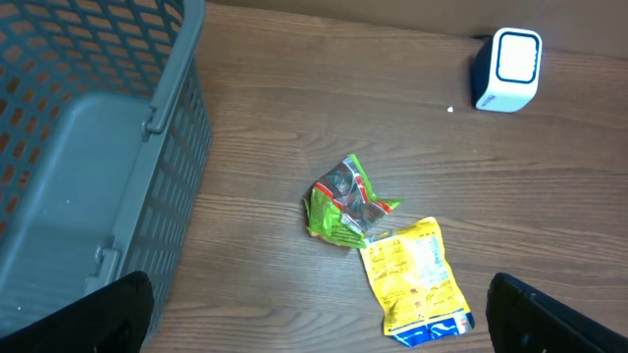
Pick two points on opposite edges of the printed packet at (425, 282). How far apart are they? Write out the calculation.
Real size ≈ 12.5 cm
Endpoints: (378, 299), (452, 273)
Size in pixels = √((452 - 378)² + (299 - 273)²) = 78 px
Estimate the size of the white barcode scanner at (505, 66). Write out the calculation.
Real size ≈ 14.1 cm
Endpoints: (501, 110), (510, 28)
Size in pixels = √((510 - 501)² + (110 - 28)²) = 82 px
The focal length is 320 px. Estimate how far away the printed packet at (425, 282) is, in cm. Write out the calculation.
Distance = focal length · real size / size in pixels = 320 · 12.5 / 78 = 51.3 cm
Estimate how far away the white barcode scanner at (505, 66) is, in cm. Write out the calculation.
Distance = focal length · real size / size in pixels = 320 · 14.1 / 82 = 55.0 cm
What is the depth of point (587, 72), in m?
0.647
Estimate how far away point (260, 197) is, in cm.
51.5
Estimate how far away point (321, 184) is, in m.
0.485
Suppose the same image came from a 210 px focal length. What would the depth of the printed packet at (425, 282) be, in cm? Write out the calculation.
Distance = focal length · real size / size in pixels = 210 · 12.5 / 78 = 33.7 cm
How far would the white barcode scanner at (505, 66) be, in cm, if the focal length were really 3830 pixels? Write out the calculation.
Distance = focal length · real size / size in pixels = 3830 · 14.1 / 82 = 658.6 cm
